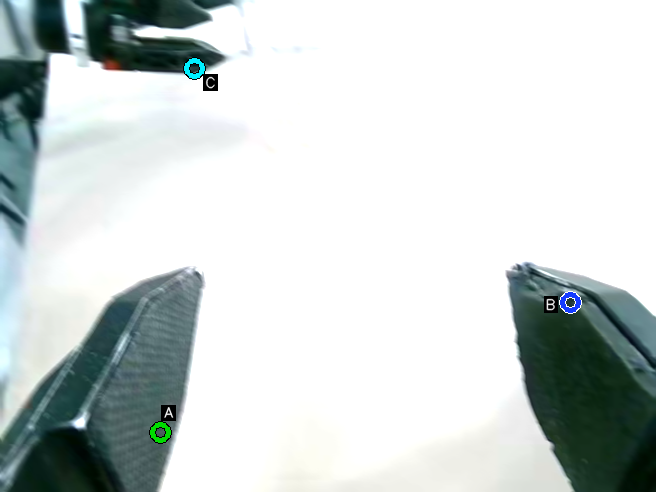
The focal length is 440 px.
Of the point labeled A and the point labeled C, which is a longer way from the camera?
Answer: point labeled C
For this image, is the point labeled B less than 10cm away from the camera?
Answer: Yes
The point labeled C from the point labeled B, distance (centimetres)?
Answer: 35.1
